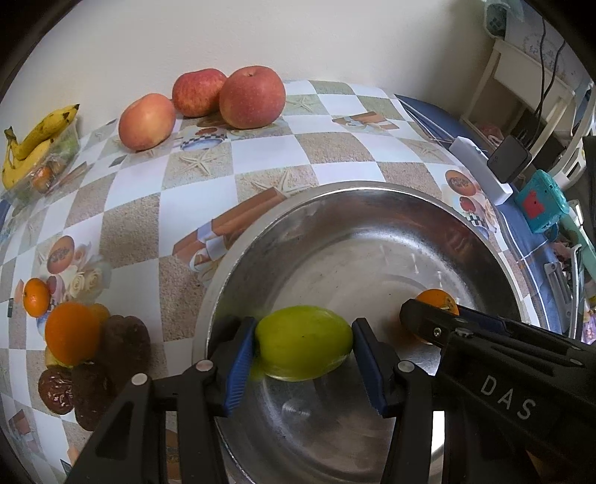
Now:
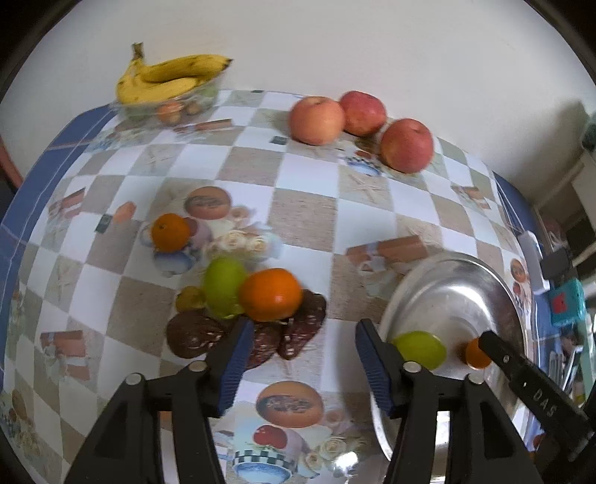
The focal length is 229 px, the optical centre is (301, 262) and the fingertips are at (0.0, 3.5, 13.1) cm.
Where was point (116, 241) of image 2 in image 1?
[19, 320]
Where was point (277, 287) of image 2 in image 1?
[57, 329]
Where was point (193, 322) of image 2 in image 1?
[48, 379]
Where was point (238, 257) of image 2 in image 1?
[80, 300]
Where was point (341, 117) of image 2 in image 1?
[164, 105]
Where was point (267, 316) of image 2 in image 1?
[67, 361]
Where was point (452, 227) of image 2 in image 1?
[331, 159]
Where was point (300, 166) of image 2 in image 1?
[129, 177]
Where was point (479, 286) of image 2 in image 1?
[398, 217]
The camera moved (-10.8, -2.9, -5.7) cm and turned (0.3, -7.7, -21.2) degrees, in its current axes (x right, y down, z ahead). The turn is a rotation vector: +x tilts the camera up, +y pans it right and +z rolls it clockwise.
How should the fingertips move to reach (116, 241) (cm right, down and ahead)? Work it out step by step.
In image 1: (19, 320)
Lens distortion: too large to triangulate
Estimated depth ≈ 18.7 cm
Right of the camera ≈ -20.0 cm
Down from the camera ≈ -2.2 cm
From the fingertips = (right, down, depth) − fingertips = (-20.0, -2.2, 18.7) − (0.0, 3.5, 13.1) = (-20.0, -5.7, 5.6) cm
Between the fingers? no
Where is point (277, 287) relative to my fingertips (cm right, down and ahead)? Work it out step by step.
In image 1: (57, 329)
Lens distortion: too large to triangulate
Estimated depth ≈ 13.8 cm
Right of the camera = (x − centre x) × depth / focal length = (277 − 301) × 13.8 / 229 = -1.4 cm
Down from the camera = (y − centre y) × depth / focal length = (287 − 262) × 13.8 / 229 = 1.5 cm
From the fingertips = (right, down, depth) − fingertips = (-1.4, 1.5, 13.8) − (0.0, 3.5, 13.1) = (-1.4, -2.0, 0.7) cm
Between the fingers? maybe
